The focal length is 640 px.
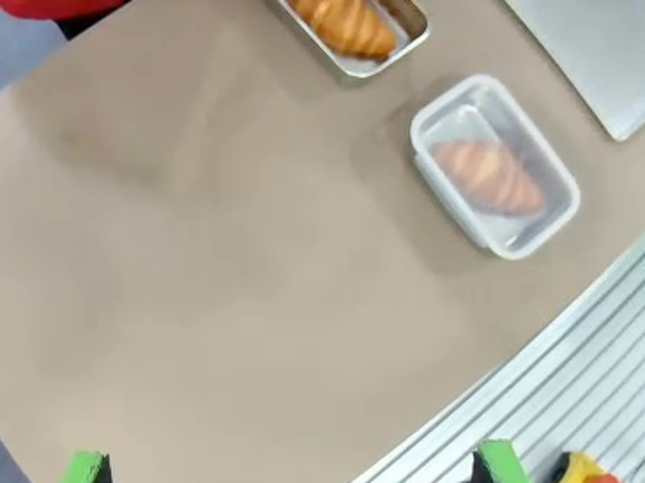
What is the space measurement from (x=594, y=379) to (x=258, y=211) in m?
0.547

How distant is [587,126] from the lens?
769 mm

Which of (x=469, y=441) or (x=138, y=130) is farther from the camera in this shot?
(x=469, y=441)

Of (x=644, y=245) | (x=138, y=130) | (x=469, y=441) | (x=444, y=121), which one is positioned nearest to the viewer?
(x=138, y=130)

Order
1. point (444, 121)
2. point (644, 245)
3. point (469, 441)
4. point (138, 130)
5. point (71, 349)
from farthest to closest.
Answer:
point (644, 245)
point (469, 441)
point (444, 121)
point (138, 130)
point (71, 349)

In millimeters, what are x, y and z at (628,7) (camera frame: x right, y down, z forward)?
(440, -340, 811)

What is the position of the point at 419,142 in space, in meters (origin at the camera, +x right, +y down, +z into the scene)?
(0.103, -0.105, 0.668)

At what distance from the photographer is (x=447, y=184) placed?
26.13 inches

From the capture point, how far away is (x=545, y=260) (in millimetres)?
730

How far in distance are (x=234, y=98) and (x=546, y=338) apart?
21.02 inches

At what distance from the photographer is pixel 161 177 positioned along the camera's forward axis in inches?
26.96

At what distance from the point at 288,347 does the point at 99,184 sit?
27.3 cm

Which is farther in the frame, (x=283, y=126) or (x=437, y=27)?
(x=437, y=27)

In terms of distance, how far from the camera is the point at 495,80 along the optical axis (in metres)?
0.689

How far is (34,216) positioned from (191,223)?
17.7 cm

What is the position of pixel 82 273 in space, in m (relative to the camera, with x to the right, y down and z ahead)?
(-0.257, 0.032, 0.654)

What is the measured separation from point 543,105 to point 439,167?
183 millimetres

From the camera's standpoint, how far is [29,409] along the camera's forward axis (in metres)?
0.628

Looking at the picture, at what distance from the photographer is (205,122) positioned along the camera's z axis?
702mm

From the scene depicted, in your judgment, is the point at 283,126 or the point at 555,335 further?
the point at 555,335

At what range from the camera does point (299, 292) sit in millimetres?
686

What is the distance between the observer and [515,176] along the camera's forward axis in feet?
2.284

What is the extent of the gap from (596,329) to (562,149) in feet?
0.940
